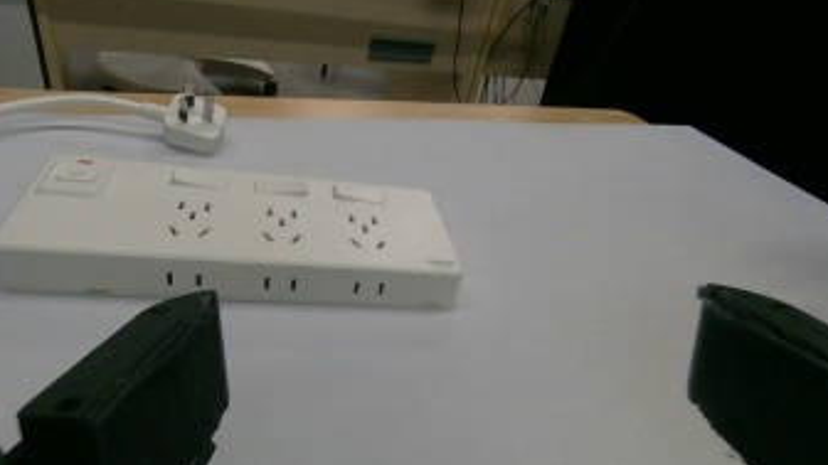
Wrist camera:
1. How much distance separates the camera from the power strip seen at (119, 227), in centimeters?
24.9 centimeters.
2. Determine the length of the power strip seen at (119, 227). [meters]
0.211 meters.
